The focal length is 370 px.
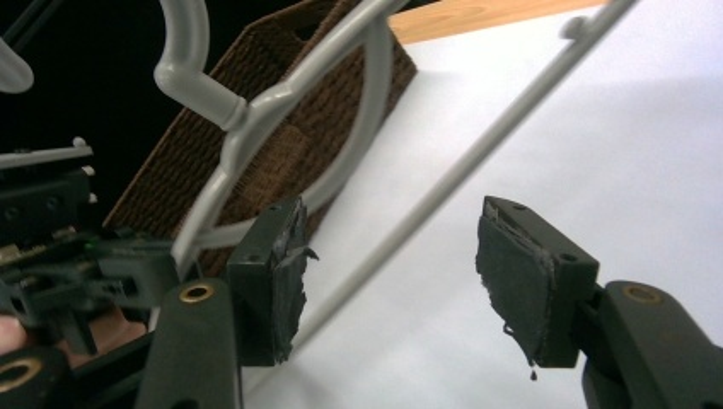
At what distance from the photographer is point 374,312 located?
287 mm

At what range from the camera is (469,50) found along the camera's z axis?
0.373 m

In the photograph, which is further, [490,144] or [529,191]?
[490,144]

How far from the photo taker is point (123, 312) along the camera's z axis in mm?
204

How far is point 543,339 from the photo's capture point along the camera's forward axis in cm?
7.5

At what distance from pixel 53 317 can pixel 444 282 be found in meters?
0.224

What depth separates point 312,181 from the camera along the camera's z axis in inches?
14.22

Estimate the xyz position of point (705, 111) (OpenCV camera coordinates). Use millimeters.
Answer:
(197, -53, 211)

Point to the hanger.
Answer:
(282,94)

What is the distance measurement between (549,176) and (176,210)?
1.565 feet

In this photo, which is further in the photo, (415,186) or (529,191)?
(415,186)

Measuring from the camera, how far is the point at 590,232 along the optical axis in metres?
0.217

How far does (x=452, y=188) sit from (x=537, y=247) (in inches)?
8.84

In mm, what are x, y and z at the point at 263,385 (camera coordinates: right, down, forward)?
(-85, 159, 321)

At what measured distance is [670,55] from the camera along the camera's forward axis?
0.240 meters

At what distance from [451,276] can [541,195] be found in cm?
8.2

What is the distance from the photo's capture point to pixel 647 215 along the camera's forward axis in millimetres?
204

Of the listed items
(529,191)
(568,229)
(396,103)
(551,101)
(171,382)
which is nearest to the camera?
(171,382)
